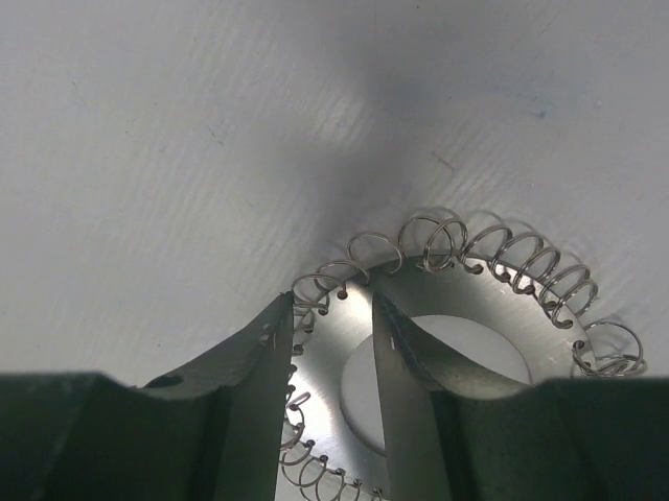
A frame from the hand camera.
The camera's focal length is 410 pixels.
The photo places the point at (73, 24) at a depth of 149mm.
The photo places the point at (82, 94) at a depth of 158mm.
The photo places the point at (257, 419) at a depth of 84mm.
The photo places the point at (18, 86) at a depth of 159mm.
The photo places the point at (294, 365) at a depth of 189mm.
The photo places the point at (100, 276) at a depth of 185mm.
